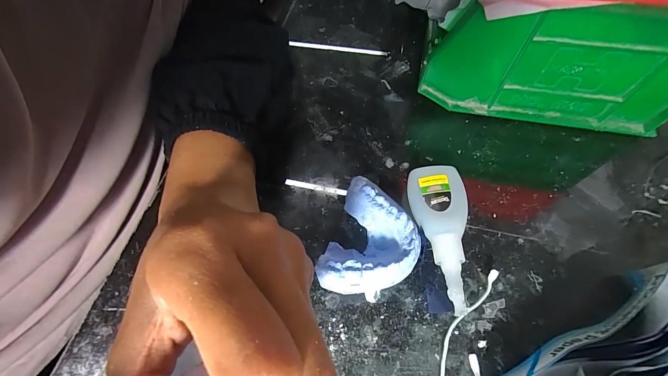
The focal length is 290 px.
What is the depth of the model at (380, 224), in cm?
18.0
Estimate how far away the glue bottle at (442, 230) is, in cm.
18.2
